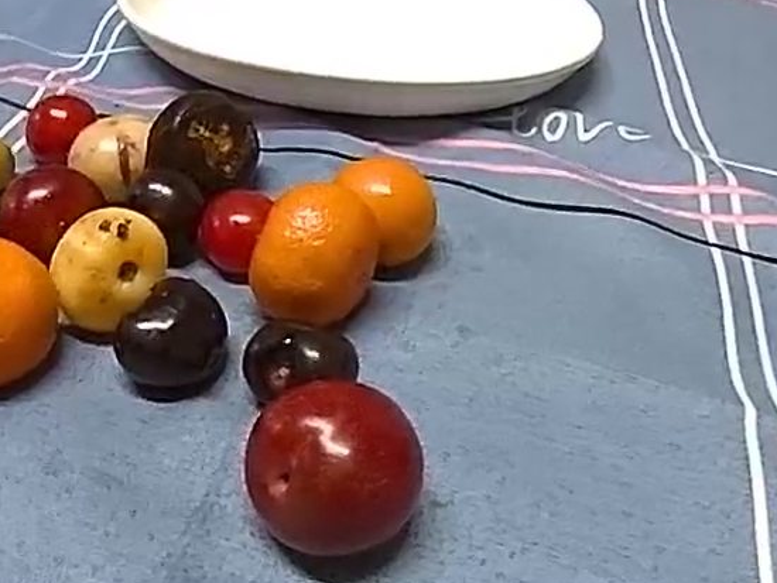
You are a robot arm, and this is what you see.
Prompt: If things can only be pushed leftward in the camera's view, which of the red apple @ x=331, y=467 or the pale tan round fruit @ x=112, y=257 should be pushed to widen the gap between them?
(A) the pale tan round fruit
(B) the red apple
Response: (A)

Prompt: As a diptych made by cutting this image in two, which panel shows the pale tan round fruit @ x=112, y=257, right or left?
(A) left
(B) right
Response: (A)

